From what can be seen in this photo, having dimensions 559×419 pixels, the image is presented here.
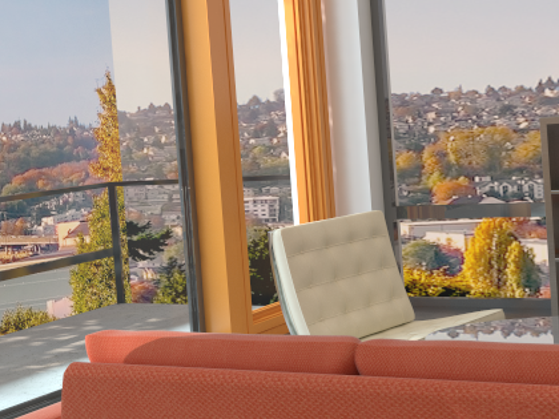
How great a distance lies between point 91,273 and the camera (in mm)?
5762

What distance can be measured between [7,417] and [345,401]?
341 centimetres

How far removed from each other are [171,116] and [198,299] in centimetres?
100

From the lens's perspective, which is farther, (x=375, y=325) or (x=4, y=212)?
(x=4, y=212)

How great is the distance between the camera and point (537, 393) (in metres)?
1.95

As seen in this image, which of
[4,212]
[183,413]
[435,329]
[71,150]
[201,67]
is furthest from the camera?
[201,67]

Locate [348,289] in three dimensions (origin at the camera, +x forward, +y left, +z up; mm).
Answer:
(4848, -283, -326)

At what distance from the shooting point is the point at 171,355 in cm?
243

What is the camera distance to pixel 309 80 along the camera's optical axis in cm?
731

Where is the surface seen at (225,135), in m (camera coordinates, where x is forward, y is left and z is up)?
(6.41, 0.29, 0.41)

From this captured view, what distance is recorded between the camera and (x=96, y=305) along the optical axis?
579 cm

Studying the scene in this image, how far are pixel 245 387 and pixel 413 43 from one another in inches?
210

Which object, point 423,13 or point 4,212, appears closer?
point 4,212

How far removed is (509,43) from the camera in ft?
23.0

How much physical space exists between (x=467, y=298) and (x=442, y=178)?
2.50 feet

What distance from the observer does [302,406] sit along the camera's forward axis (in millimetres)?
2191

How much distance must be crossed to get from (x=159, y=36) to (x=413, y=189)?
2.06 meters

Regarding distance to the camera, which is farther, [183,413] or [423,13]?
[423,13]

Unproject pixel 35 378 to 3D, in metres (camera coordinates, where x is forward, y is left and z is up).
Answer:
(5.43, 1.09, -0.76)

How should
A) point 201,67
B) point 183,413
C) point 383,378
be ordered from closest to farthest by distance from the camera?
point 383,378
point 183,413
point 201,67

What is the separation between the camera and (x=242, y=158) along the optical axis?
6749mm

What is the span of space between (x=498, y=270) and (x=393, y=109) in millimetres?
1213

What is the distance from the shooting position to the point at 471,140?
720cm
